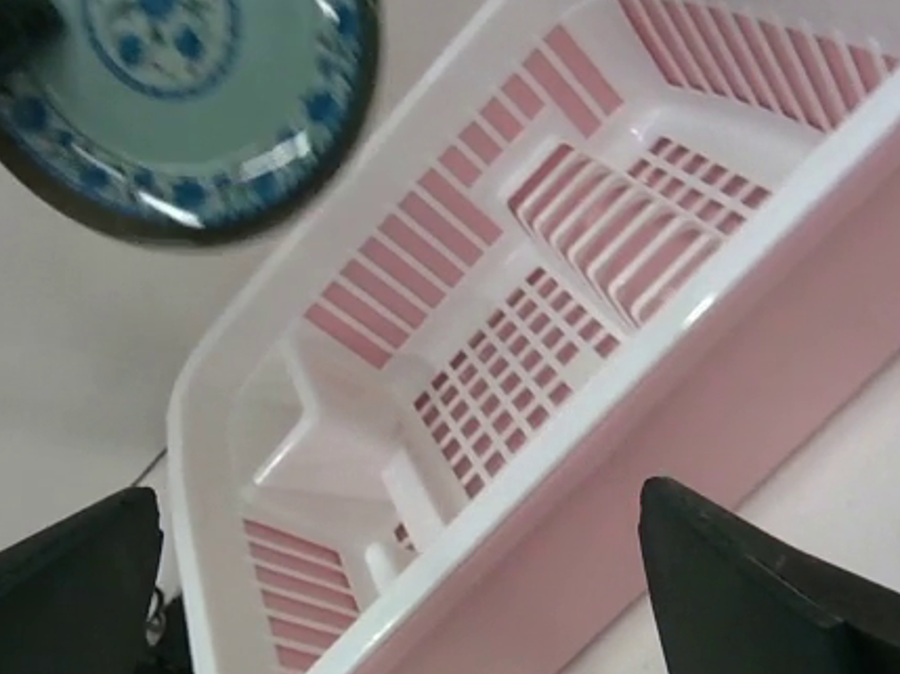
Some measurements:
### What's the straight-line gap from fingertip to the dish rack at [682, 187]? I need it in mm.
430 millimetres

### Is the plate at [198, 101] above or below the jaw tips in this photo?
Above

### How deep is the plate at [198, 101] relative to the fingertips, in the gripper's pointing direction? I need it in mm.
177 millimetres

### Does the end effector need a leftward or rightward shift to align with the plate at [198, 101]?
Left

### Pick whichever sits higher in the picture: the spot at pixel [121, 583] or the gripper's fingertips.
The gripper's fingertips

